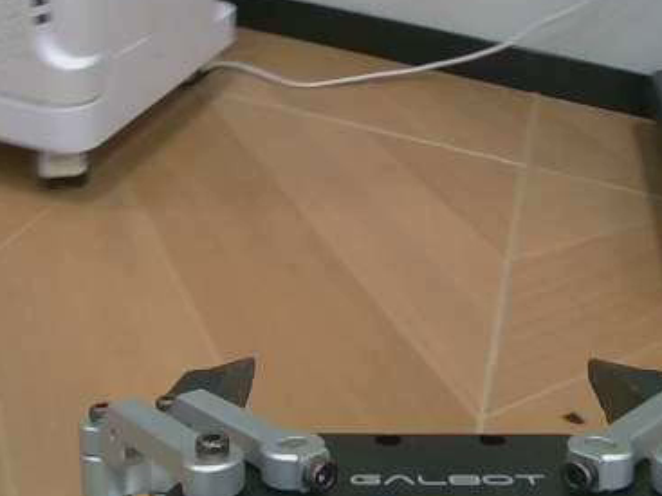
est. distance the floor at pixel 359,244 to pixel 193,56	0.292 metres
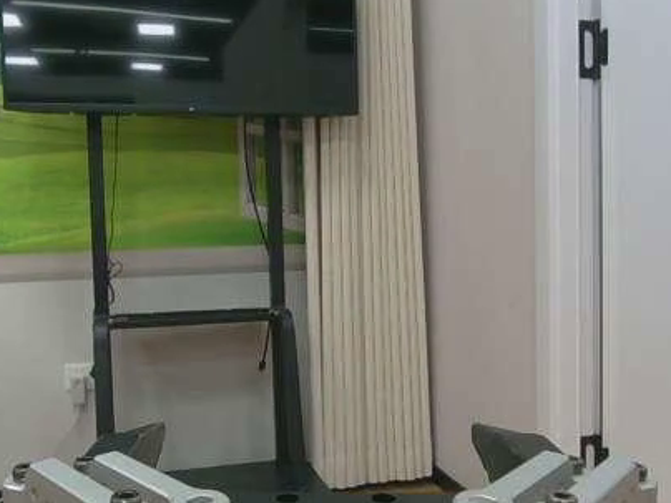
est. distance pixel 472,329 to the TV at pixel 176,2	1.189 metres
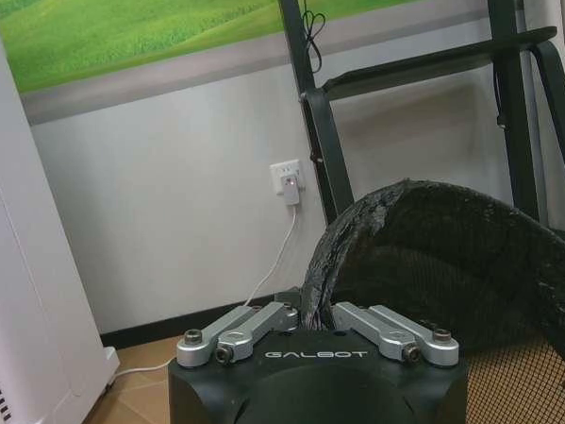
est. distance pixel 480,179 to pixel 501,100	0.230 metres
